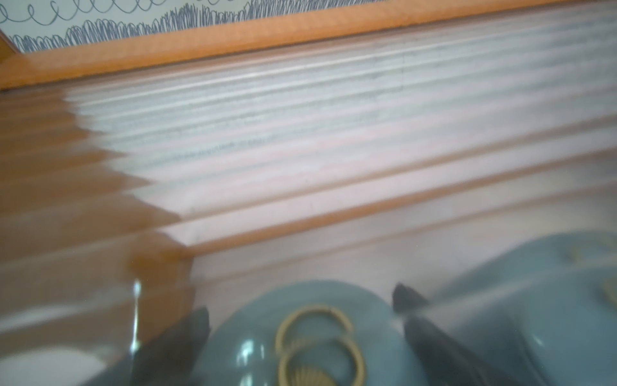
The camera's distance to pixel <156, 346> comes out to 7 cm.
Seen from the camera, pixel <166, 359> lies at a depth of 7 cm.
The camera sees pixel <132, 352> at a depth of 12 cm.
Seen from the camera, pixel <146, 349> lies at a depth of 12 cm.
Measured in 3D, the distance from pixel <195, 305> to pixel <156, 346> is 11 cm.
Checking pixel <440, 343> against pixel <195, 305>, the one with less depth is pixel <440, 343>.
